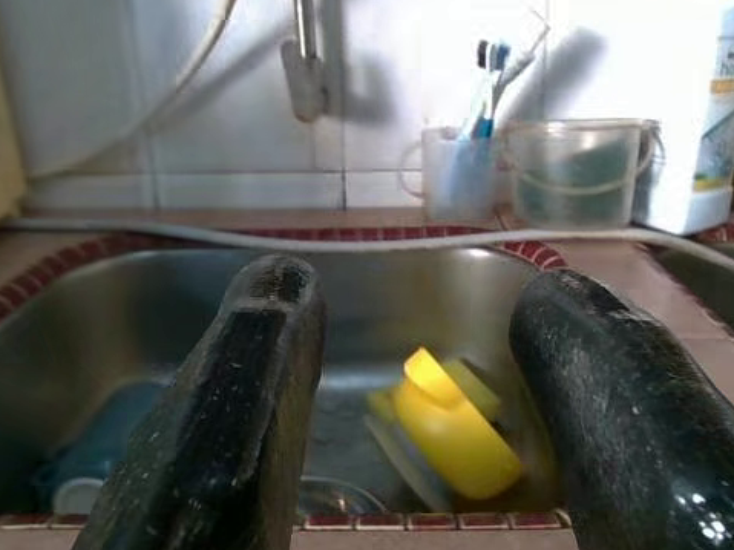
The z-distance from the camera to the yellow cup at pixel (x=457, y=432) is 0.407 meters.
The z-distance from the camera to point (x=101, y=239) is 0.543 meters.
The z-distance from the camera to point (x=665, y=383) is 0.065 meters.
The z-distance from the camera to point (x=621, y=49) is 0.555 meters.
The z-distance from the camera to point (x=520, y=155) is 0.499 meters.
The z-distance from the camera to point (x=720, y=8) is 0.449 meters.
